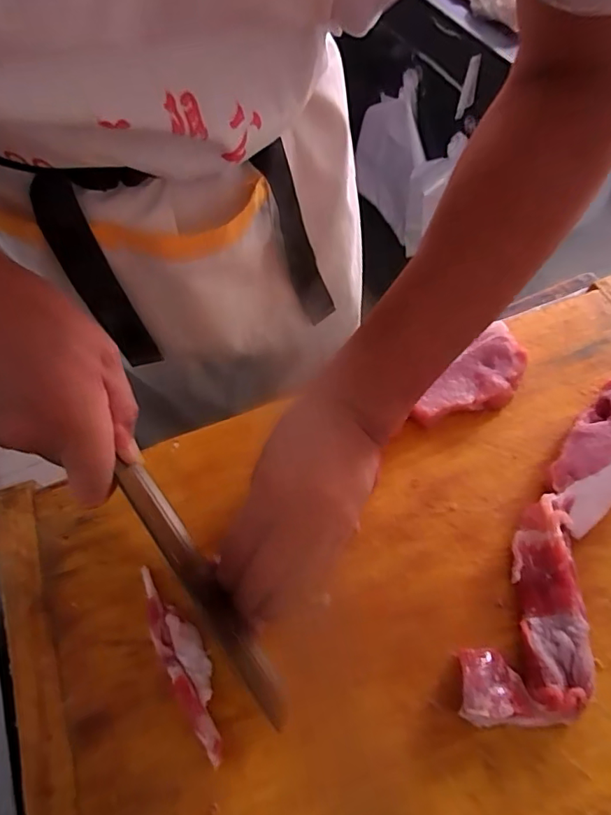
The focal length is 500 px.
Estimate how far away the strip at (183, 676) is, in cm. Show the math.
Endpoints: (141, 574), (222, 756)
True size: about 12.8 cm
Apparent size = sqrt((222 - 141)^2 + (756 - 574)^2) = 199 px
Depth = focal length * true size / apparent size = 500 * 12.8 / 199 = 32.2 cm
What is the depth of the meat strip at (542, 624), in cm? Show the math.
Endpoints: (542, 494), (554, 725)
True size: about 15.2 cm
Apparent size = sqrt((554 - 542)^2 + (725 - 494)^2) = 231 px
Depth = focal length * true size / apparent size = 500 * 15.2 / 231 = 32.9 cm
